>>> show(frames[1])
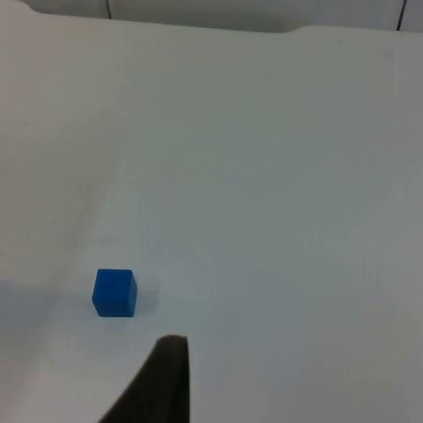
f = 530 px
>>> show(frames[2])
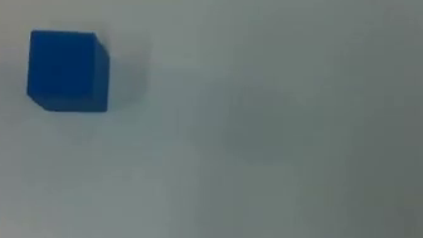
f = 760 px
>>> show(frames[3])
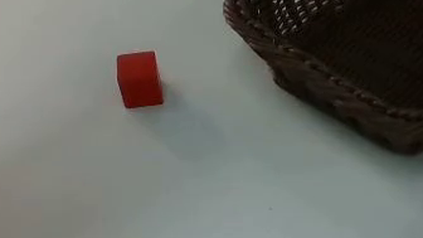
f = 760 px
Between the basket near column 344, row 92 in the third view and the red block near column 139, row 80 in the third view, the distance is 16.5 centimeters.
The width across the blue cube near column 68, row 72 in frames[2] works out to 4.1 centimeters.
